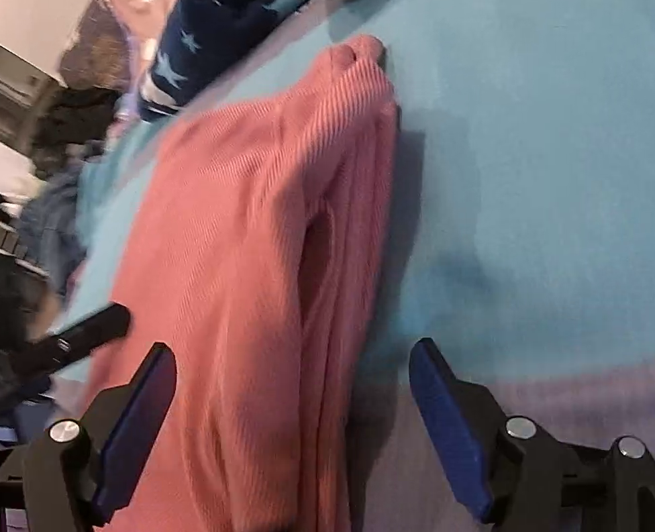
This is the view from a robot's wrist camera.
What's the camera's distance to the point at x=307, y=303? 5.0in.
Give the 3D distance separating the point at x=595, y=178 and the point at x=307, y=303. 3.9in.
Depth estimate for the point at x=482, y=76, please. 5.8in.
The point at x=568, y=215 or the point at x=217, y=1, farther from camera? The point at x=217, y=1.
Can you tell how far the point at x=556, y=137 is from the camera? 4.7in.
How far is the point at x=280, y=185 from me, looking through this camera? 4.8in.
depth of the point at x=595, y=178 4.1in.
